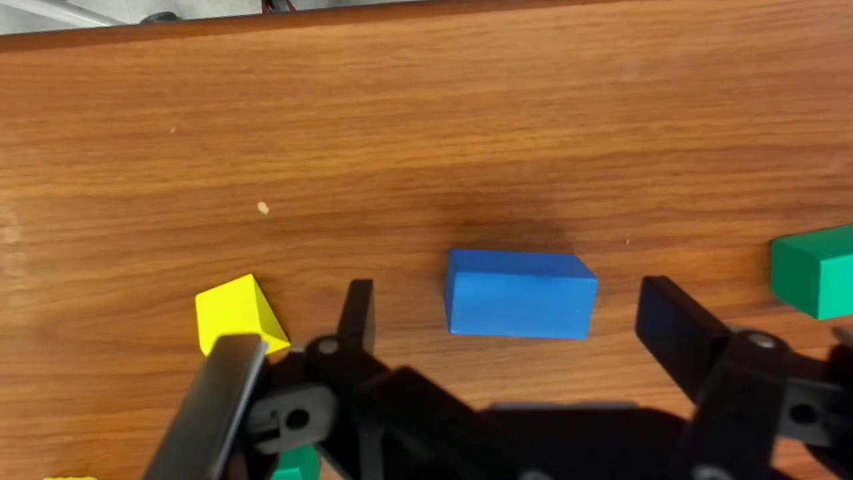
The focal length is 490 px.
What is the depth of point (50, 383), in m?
0.24
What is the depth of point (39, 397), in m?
0.24
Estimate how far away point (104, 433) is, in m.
0.25
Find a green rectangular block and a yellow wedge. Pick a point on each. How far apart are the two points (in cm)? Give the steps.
Green rectangular block: pixel (817, 270), depth ≈ 21.4 cm
Yellow wedge: pixel (230, 308), depth ≈ 22.2 cm
Difference across the image ≈ 26.1 cm
Depth difference = 22.2 - 21.4 = 0.8 cm
Total distance = √(difference across the image² + depth difference²) = √(26.1² + 0.8²) = 26.1 cm
